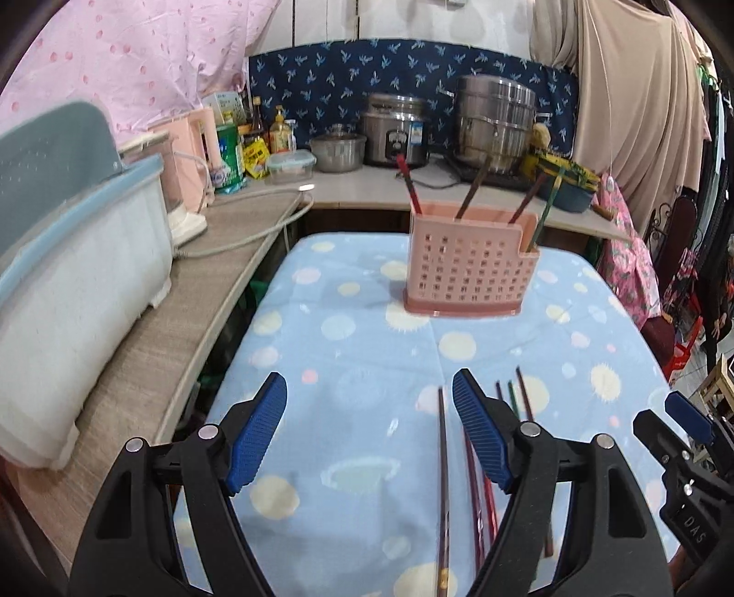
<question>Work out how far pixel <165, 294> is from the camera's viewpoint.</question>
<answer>32.2 centimetres</answer>
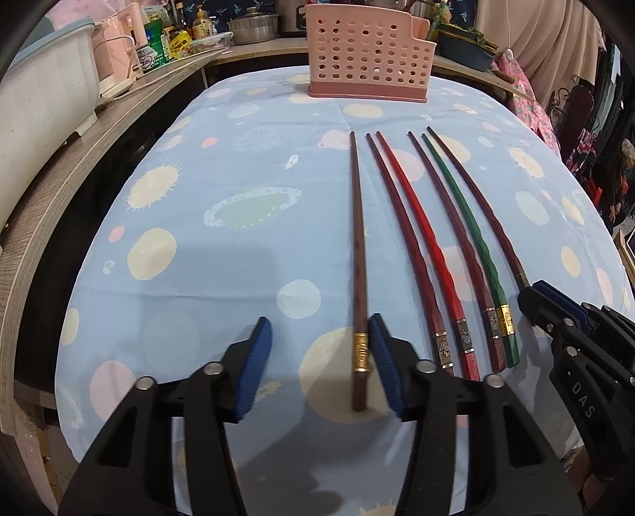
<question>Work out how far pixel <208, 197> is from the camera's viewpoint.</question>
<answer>18.1 centimetres</answer>
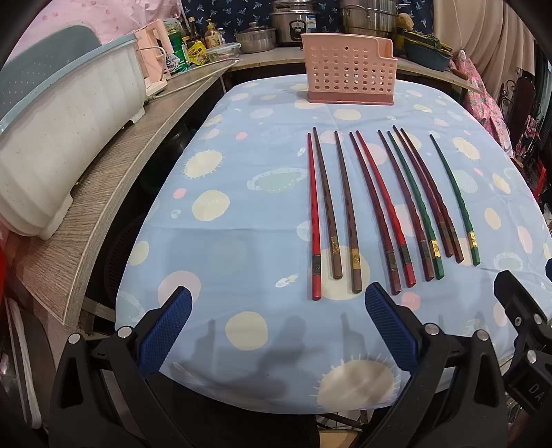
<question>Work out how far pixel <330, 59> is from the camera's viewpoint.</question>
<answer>28.8 centimetres</answer>
